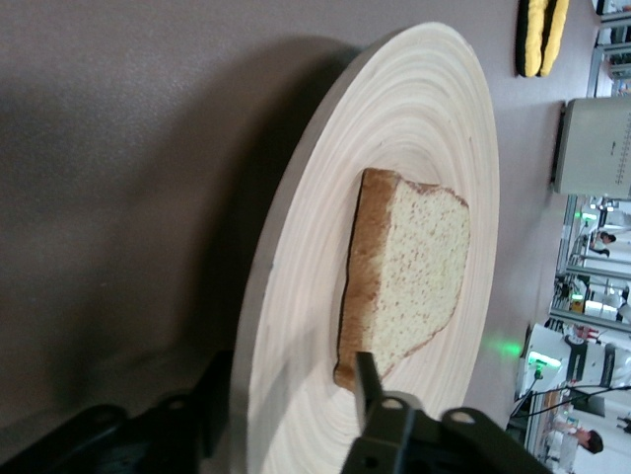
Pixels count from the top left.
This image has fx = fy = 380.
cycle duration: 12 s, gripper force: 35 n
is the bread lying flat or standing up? it's lying flat.
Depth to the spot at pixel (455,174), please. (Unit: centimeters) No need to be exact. The camera is 28 centimetres from the spot at pixel (455,174).
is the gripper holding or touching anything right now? it doesn't seem to be gripping anything, though one finger is right by the near edge of the bread.
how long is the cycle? 12 s
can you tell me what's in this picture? a slice of bread lies on a round pale wooden board on a grey-brown table, with black gripper fingers at the edge and a busy workspace with people in the background.
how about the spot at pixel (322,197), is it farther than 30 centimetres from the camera nope
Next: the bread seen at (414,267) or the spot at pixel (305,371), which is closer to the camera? The spot at pixel (305,371) is nearer.
